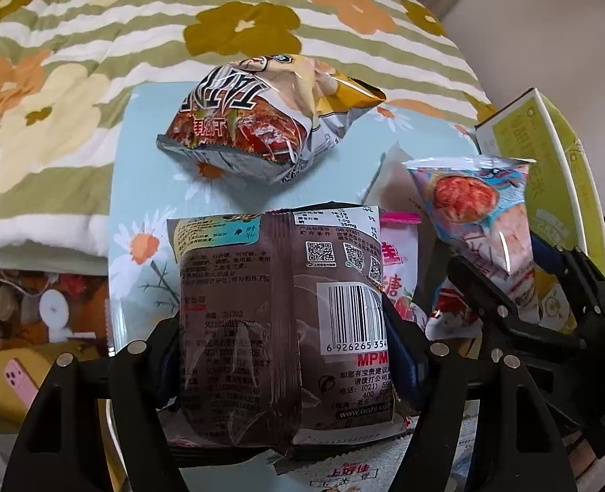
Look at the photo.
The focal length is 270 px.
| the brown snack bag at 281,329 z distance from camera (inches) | 3 |
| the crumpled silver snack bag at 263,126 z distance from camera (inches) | 5 |
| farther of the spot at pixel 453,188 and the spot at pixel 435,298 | spot at pixel 435,298 |
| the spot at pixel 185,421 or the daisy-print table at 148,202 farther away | daisy-print table at 148,202 |
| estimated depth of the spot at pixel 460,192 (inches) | 5 |
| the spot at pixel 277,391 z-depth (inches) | 3 |
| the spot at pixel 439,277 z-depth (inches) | 7 |
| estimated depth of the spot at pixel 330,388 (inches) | 3 |
